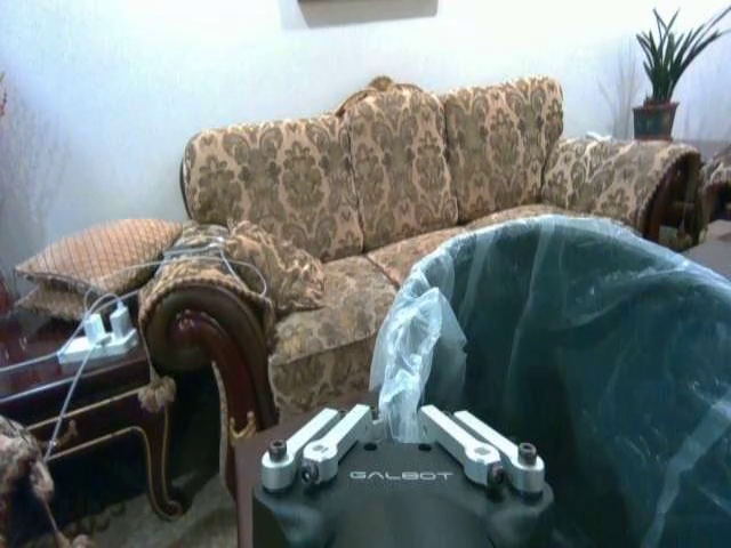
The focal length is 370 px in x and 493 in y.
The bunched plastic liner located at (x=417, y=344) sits 0.209 m from the camera.
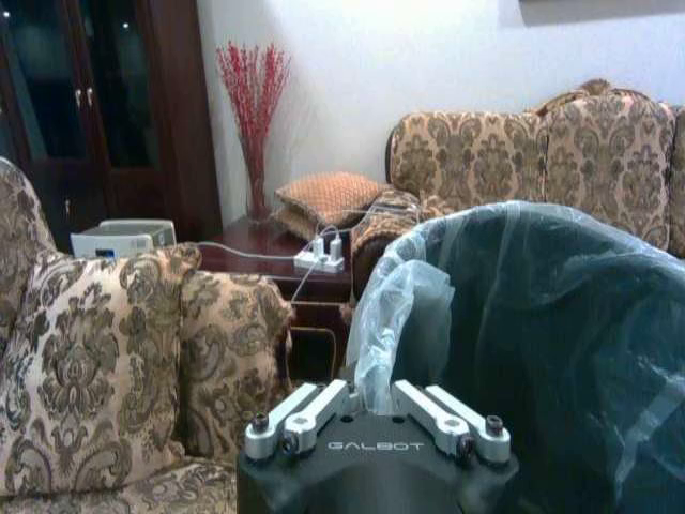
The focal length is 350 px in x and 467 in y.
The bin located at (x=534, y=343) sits 0.265 m from the camera.
